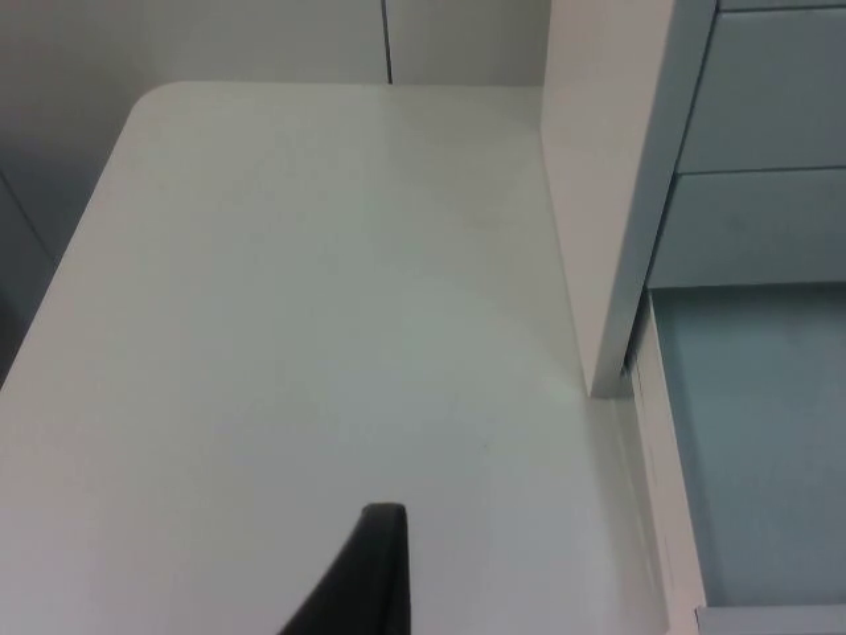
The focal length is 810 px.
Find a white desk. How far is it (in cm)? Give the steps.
Pixel: (292, 332)
Edges: (16, 359), (576, 359)
Apparent span = 576 - 16 = 560 px
Real span ≈ 34.9 cm
Distance from the camera = focal length × real span / apparent span = 810 × 34.9 / 560 = 50.5 cm
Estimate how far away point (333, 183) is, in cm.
61.0
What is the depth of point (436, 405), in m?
0.481
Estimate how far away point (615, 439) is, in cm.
46.4
